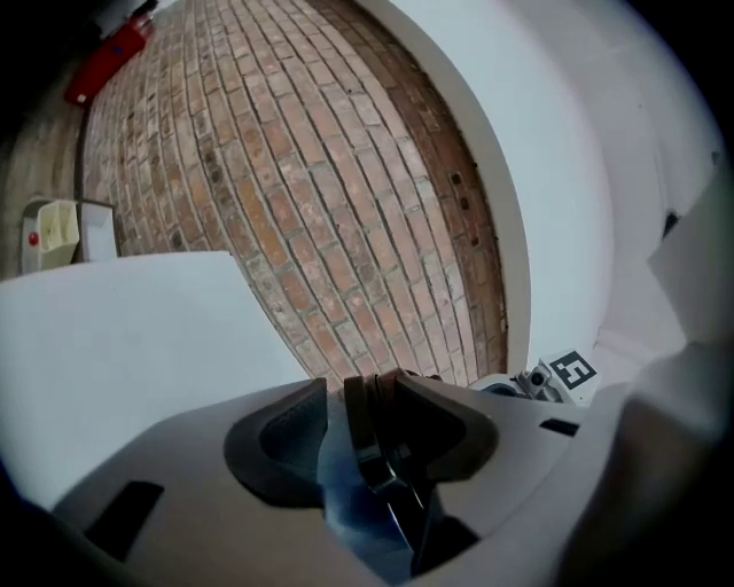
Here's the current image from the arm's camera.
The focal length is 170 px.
> In three-dimensional space, how far apart are pixel column 312, row 178 and pixel column 334, row 248?
a: 172 millimeters b: 103 millimeters
a: 172 millimeters
> In three-dimensional space, how far apart are pixel column 299, row 236 and pixel column 510, row 250?
a: 1821 millimeters b: 567 millimeters c: 1016 millimeters d: 317 millimeters
b: 567 millimeters
> In three-dimensional space, how far apart are pixel column 280, row 375 and pixel column 299, row 145?
a: 1229 millimeters b: 1880 millimeters c: 803 millimeters d: 525 millimeters
d: 525 millimeters
> How far into the scene is pixel column 334, row 248, counting from the camera?
a: 224 millimeters b: 392 millimeters
b: 392 millimeters
> What's the range from the camera to pixel column 234, row 276?
a: 631 millimeters b: 325 millimeters
b: 325 millimeters
> Estimate the distance between the camera and pixel column 510, row 250.
a: 1907 millimeters b: 4144 millimeters c: 877 millimeters d: 404 millimeters
d: 404 millimeters
